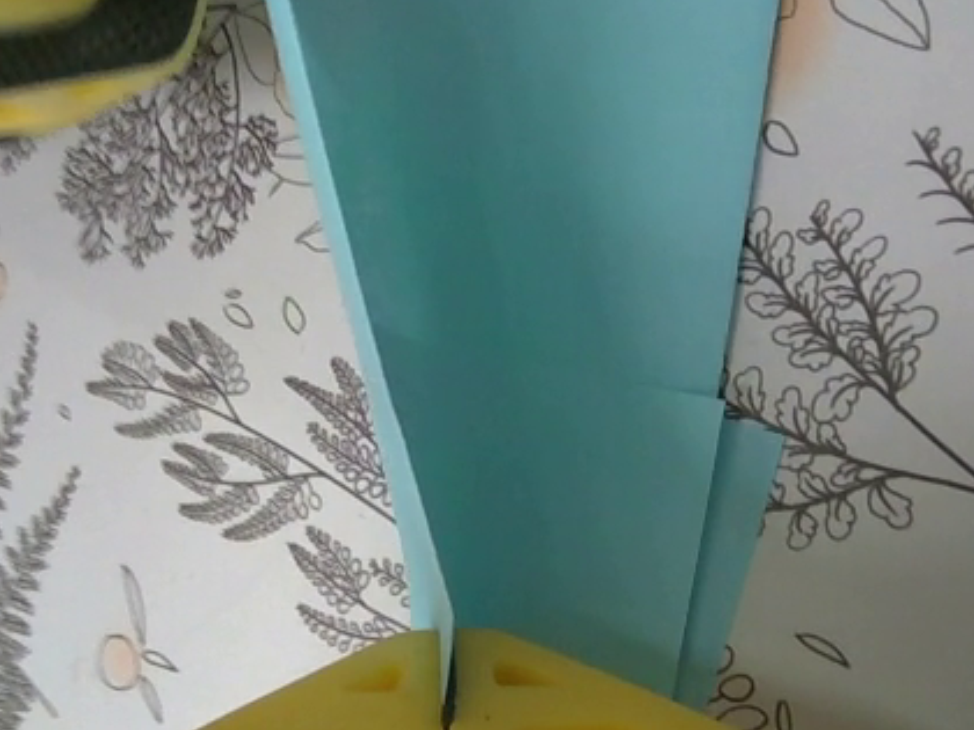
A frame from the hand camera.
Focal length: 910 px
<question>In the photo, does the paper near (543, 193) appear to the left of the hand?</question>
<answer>No.</answer>
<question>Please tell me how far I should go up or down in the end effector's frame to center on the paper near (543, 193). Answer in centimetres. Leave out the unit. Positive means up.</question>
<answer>4</answer>
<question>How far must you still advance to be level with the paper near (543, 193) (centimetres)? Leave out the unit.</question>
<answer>3</answer>
